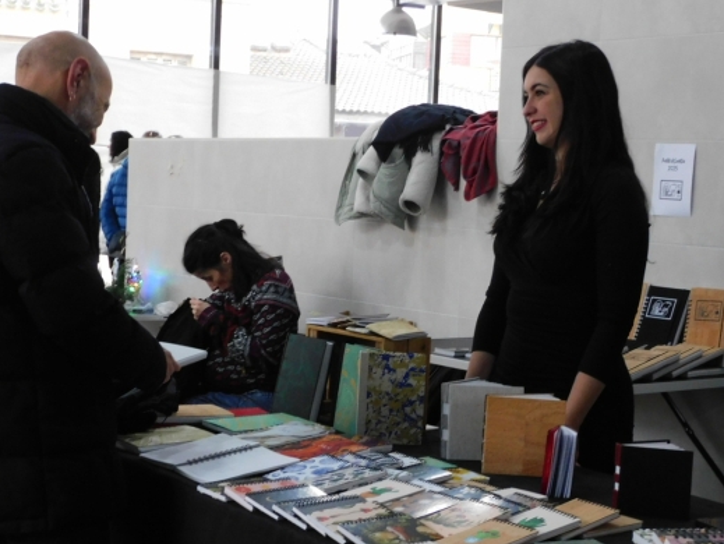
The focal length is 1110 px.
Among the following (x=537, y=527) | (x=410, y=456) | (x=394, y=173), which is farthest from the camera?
(x=394, y=173)

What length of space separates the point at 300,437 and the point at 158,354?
0.48 meters

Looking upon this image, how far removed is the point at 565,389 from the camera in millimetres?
2350

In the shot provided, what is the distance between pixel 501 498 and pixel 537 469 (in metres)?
0.23

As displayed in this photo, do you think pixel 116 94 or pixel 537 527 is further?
pixel 116 94

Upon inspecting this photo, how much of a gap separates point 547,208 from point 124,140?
212 inches

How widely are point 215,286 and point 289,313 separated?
1.29 ft

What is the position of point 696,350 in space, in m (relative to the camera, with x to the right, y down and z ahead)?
(1.06, 0.25, 3.52)

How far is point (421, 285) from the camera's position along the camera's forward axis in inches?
185

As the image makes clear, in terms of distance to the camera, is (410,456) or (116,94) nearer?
(410,456)

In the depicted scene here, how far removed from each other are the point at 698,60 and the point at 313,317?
1.67 meters

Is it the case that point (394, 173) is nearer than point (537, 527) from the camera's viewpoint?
No

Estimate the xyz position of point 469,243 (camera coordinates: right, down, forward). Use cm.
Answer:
(43, -11, 443)

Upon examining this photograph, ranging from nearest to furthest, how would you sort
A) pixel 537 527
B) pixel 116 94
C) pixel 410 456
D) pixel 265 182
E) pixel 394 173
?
pixel 537 527, pixel 410 456, pixel 394 173, pixel 265 182, pixel 116 94

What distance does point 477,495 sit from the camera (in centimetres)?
197

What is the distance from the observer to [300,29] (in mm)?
10533

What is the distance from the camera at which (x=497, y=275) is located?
2.57 meters

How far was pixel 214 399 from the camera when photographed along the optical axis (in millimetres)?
3620

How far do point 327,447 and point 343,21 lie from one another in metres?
8.83

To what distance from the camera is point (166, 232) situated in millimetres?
6257

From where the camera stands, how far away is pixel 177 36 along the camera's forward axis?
10.0 metres

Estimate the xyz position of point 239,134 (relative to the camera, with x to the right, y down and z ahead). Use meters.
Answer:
(-1.12, -1.26, 10.21)

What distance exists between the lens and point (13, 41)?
363 inches
